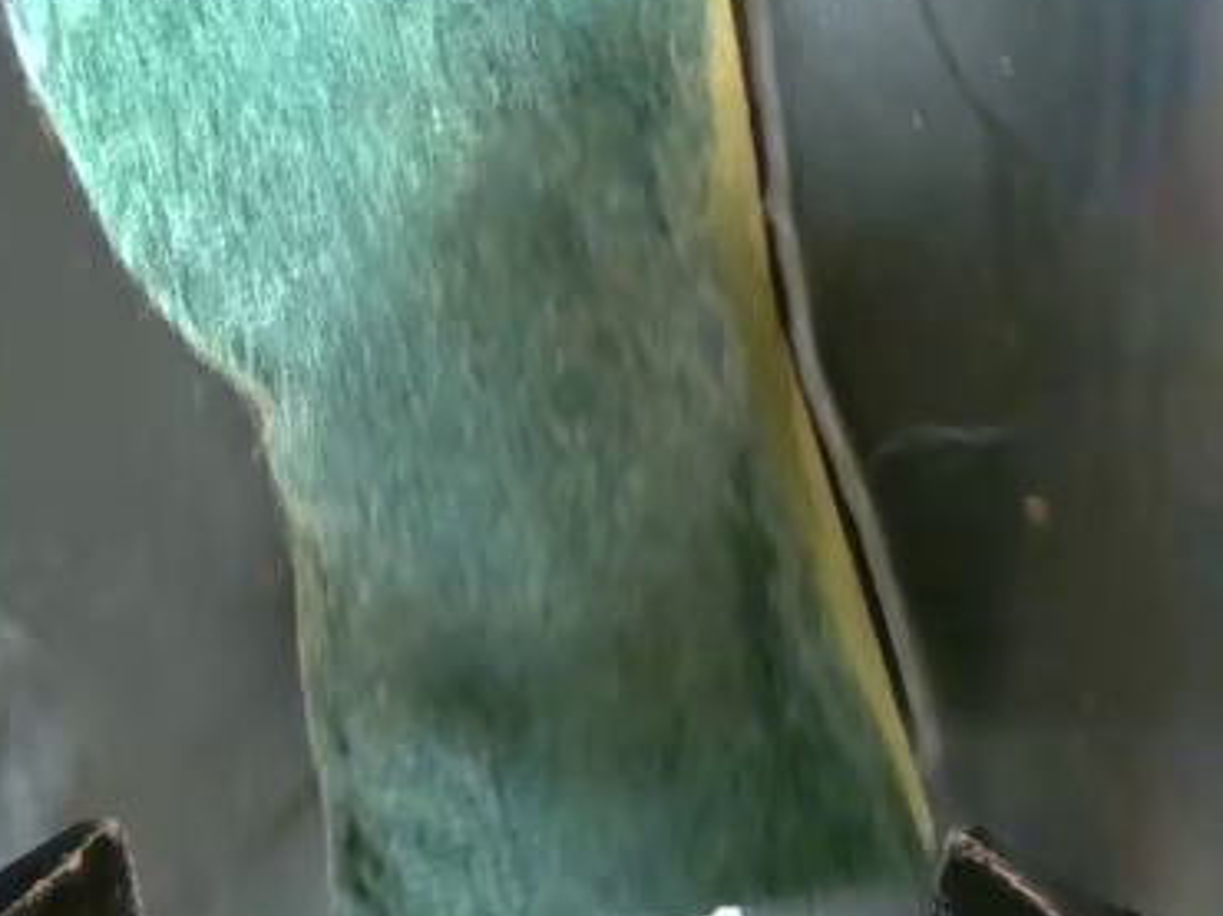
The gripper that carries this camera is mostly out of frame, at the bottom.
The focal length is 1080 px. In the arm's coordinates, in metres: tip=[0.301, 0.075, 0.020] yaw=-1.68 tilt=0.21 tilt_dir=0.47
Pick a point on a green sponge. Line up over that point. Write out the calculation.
Green sponge: pixel (388, 107)
Where the gripper would land: (554, 747)
Offset right in the picture ≈ -0.010 m
Offset up in the picture ≈ 0.065 m
Picture right, in the arm's axes = (cos(yaw), sin(yaw)) = (cos(-1.68), sin(-1.68)) = (-0.109, -0.994)
Picture up, in the arm's axes = (-sin(yaw), cos(yaw)) = (0.994, -0.109)
Move = offset right * picture right + offset up * picture up = -0.010 * (-0.109, -0.994) + 0.065 * (0.994, -0.109) = (0.066, 0.003) m
Goal = tip + move = (0.301, 0.075) + (0.066, 0.003) = (0.367, 0.078) m
Distance to move = sqrt(0.066^2 + 0.003^2) = 0.066 m
Lined up before moving (within 0.02 m)? 0.066 >= 0.02, so no
